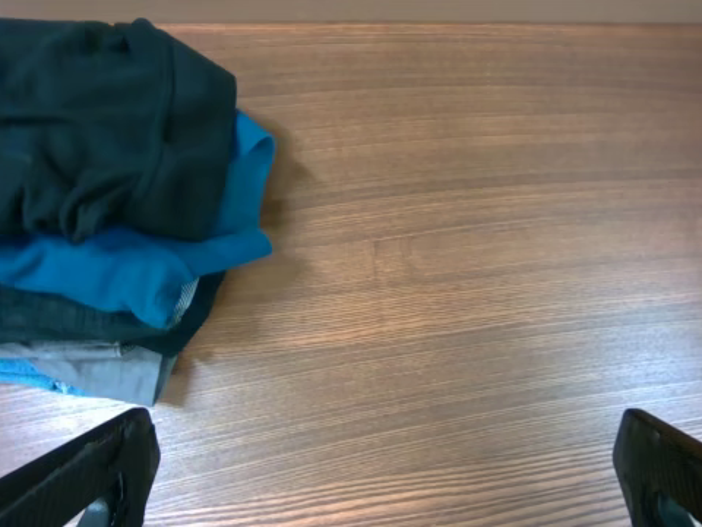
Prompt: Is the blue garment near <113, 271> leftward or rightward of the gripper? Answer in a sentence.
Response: The blue garment near <113, 271> is positioned to the gripper's left.

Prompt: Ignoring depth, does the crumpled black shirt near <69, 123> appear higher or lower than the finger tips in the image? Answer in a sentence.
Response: The crumpled black shirt near <69, 123> is higher in the image.

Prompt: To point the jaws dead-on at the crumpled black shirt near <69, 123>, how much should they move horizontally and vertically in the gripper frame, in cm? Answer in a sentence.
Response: The sideways and vertical offset from the gripper's axis to the crumpled black shirt near <69, 123> is 20.8 cm left and 2.0 cm up.

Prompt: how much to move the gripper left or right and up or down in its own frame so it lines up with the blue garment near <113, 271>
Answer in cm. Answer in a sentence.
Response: To center the blue garment near <113, 271> on the tool axis, the gripper moves 18.1 cm left and 6.7 cm down.

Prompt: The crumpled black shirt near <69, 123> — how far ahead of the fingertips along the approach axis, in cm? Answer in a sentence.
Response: Moving straight along its axis, the tool tip reaches the level of the crumpled black shirt near <69, 123> after 24.3 cm.

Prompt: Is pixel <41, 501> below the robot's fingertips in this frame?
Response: Yes.

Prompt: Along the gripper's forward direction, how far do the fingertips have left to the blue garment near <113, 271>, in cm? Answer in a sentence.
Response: Depth-wise, along the approach, the blue garment near <113, 271> lies in front of the fingers by 20.3 cm.

